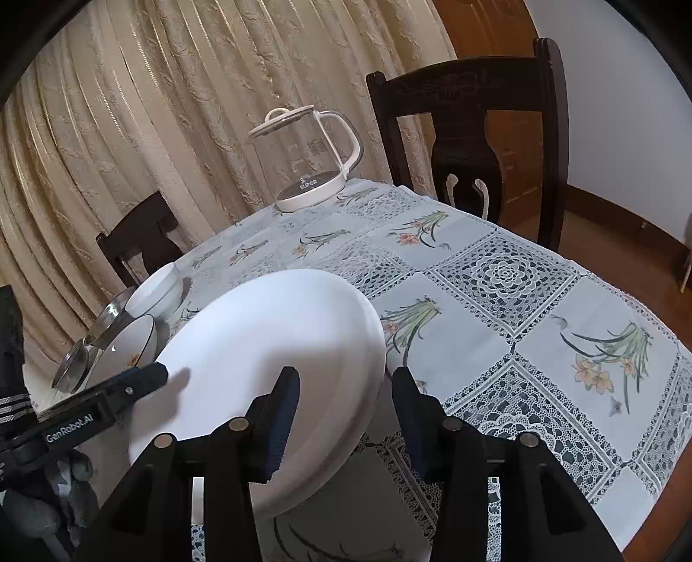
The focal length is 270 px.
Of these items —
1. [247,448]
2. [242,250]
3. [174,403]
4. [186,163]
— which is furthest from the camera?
[186,163]

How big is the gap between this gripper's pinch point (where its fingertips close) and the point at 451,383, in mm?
59

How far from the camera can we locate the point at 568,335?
0.411ft

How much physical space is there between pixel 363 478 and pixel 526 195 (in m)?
1.906

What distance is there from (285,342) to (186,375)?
100 millimetres

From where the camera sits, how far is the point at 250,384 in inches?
7.20

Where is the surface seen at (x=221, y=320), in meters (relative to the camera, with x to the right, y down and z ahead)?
(-0.117, 0.015, 0.227)

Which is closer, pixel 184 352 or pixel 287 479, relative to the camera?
pixel 287 479

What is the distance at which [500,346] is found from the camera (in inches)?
5.61

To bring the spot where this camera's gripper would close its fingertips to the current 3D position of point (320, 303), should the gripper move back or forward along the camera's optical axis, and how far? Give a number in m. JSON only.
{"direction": "forward", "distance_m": 0.064}

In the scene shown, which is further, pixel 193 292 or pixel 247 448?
pixel 193 292

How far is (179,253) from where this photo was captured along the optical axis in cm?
74.6

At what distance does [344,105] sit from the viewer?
0.724 meters

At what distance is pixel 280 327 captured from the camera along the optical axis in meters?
0.208

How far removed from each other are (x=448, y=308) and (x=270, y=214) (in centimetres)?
45.0

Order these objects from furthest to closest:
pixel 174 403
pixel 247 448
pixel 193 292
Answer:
1. pixel 193 292
2. pixel 174 403
3. pixel 247 448

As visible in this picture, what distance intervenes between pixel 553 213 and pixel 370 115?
70.0cm

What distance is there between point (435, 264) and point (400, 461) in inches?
6.39

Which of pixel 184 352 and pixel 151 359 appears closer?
pixel 184 352

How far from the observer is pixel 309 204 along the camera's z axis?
0.457 meters

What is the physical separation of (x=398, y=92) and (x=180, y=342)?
557 millimetres

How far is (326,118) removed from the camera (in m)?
0.421

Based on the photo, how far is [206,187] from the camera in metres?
0.608

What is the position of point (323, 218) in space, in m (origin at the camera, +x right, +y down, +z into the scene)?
(-0.037, -0.129, 0.388)

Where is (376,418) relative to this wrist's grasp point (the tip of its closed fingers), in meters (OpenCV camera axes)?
(0.015, 0.027, 0.009)

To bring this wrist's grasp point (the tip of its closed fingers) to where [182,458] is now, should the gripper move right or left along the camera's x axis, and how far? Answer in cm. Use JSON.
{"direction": "left", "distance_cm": 5.3}

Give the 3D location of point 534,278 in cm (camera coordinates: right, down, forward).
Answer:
(14.4, -2.0, 16.9)
